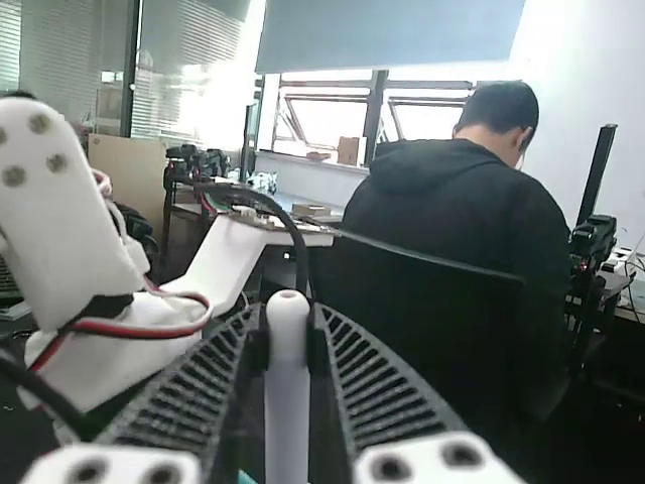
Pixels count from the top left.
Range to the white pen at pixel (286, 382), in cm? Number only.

13

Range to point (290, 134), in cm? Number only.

304

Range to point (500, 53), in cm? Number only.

194

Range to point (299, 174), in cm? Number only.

293

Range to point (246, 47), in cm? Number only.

310

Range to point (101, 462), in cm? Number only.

7

